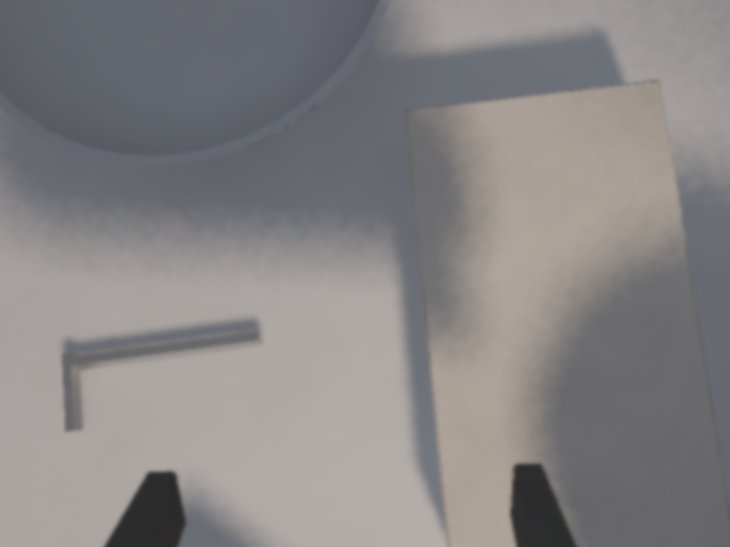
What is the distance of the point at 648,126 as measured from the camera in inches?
7.57

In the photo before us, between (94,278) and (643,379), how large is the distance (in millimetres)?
166

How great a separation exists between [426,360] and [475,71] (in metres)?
0.092

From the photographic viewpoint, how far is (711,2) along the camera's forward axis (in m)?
0.224

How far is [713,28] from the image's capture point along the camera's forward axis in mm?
222

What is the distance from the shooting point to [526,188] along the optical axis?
0.636ft

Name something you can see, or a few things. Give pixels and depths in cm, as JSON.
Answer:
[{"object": "hex key", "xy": [137, 356], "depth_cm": 22.3}, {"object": "box", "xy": [565, 325], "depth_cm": 18.6}]

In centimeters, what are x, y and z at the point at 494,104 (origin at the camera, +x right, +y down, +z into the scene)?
(3.6, -4.6, 19.9)

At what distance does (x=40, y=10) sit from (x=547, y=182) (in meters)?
0.168

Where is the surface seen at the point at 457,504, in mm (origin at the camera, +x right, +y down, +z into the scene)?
(23, 58, 181)

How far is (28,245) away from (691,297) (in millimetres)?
200

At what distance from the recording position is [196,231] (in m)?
0.233

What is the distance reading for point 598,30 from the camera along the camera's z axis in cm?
22.7

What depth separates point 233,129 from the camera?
0.221m

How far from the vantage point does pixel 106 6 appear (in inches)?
9.74
